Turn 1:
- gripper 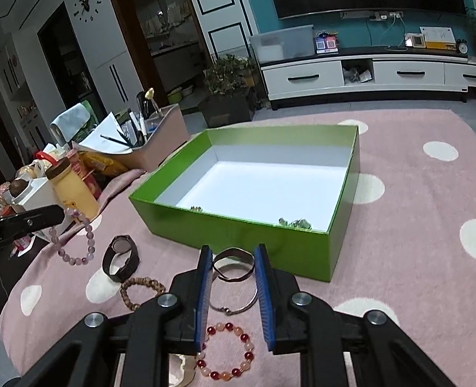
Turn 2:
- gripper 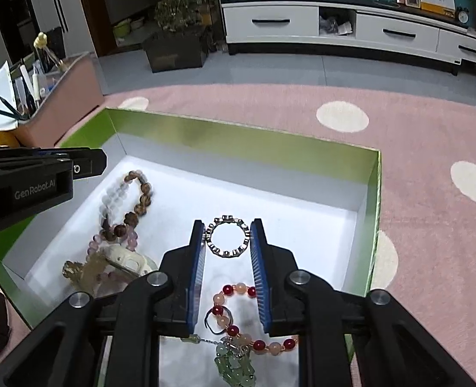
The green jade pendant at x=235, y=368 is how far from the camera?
14.1 centimetres

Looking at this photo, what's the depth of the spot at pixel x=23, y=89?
31.2 centimetres

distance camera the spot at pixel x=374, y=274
18.5 centimetres

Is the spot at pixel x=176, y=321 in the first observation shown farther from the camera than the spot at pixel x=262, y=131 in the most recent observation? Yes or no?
no

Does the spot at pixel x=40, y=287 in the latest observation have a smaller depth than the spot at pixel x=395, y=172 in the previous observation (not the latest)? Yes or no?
yes

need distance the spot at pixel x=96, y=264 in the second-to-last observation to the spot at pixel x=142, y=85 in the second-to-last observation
267.0 centimetres

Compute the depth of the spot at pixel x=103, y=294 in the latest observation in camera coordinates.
19.0 centimetres

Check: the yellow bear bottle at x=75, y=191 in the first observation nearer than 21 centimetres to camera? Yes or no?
no

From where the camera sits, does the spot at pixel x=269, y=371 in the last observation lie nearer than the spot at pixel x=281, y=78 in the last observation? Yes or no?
yes

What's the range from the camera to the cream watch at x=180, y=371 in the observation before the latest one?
18.7 centimetres

